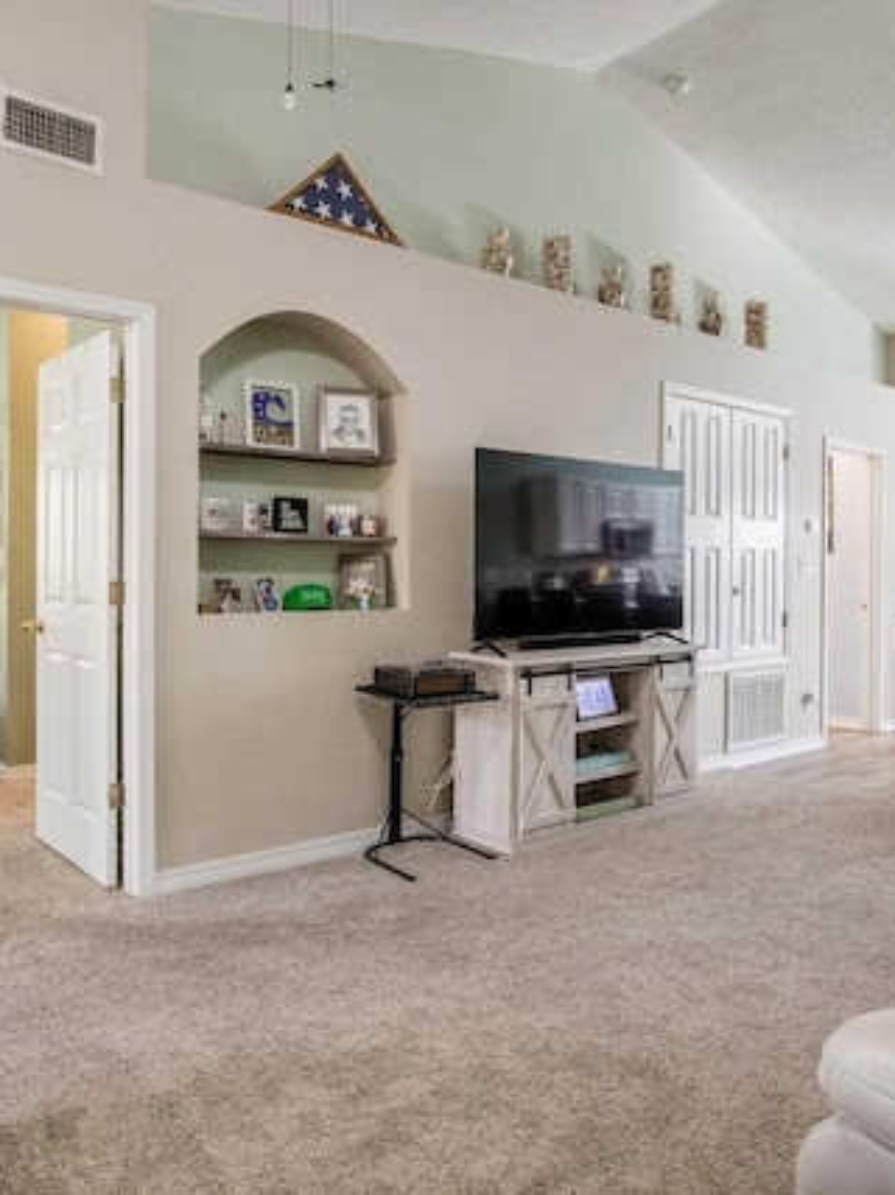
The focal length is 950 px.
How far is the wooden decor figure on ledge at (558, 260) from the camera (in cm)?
473.0
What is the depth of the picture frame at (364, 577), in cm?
409.0
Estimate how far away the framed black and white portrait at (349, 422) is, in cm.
396.7
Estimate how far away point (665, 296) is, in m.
5.301
